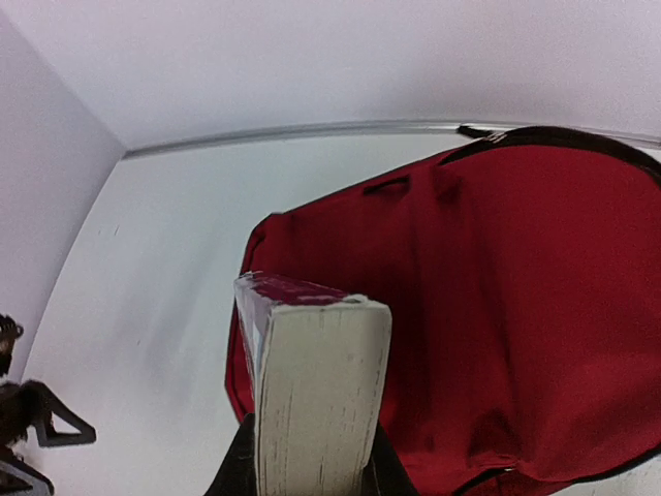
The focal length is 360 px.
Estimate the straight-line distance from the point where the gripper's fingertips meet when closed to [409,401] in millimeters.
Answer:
147

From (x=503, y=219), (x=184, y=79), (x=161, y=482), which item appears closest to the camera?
(x=503, y=219)

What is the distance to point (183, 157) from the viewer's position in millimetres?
650

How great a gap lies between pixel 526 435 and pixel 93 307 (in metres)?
0.65

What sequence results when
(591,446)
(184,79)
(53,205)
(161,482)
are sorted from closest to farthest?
1. (591,446)
2. (161,482)
3. (184,79)
4. (53,205)

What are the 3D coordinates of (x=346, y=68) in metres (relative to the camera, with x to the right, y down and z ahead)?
(0.034, -0.260, 0.469)

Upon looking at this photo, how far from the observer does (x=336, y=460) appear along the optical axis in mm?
69

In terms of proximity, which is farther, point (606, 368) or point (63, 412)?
point (63, 412)

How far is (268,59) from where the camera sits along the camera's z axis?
1.585 feet

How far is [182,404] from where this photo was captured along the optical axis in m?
0.40

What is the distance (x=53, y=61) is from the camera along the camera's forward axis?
0.54 metres

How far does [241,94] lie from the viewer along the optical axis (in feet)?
1.84

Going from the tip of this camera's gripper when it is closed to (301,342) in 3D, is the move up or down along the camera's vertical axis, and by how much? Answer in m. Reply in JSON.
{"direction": "up", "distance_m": 0.034}

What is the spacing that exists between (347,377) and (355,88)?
0.51 meters

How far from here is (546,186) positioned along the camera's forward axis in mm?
233

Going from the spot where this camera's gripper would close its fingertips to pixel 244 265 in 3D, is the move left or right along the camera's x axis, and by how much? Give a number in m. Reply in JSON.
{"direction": "left", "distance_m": 0.082}

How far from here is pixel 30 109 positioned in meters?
0.54

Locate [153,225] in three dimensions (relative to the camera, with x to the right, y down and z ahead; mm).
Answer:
(-299, -41, 580)

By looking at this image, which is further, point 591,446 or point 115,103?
point 115,103

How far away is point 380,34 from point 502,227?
0.32 metres

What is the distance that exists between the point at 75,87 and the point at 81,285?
44.2 cm

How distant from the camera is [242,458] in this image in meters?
0.07

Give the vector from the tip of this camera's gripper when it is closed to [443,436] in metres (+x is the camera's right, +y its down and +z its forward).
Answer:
(0.075, 0.070, 0.105)

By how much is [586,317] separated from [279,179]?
0.44 m

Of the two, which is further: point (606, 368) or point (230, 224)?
point (230, 224)

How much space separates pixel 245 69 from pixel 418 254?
43.2 centimetres

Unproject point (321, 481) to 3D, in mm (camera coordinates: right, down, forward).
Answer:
(0, 53, 69)
